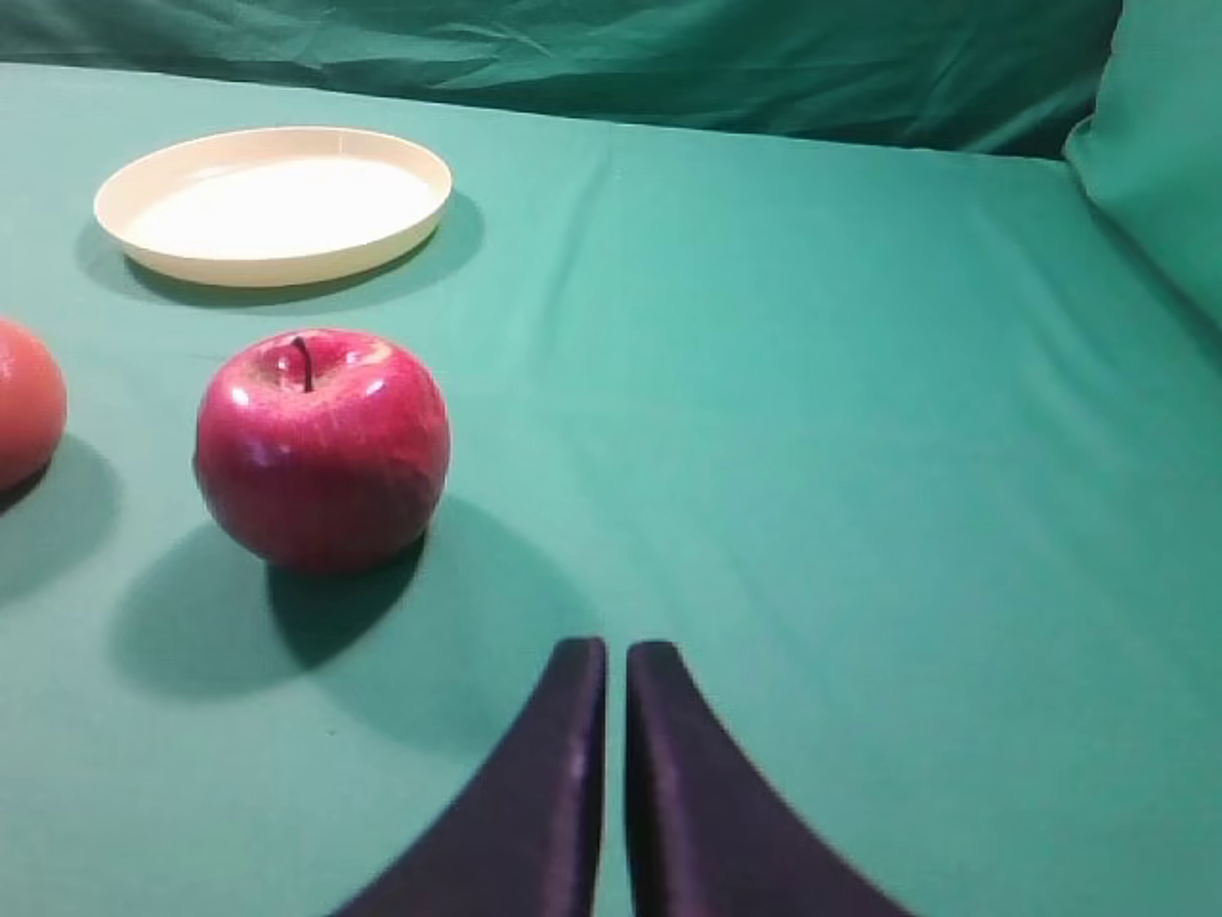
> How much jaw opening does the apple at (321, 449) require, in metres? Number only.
0.076
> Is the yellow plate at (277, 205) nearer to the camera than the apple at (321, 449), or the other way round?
apple
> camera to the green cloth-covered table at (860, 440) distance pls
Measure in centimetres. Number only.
38.5
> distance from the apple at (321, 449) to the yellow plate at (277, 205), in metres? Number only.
0.318
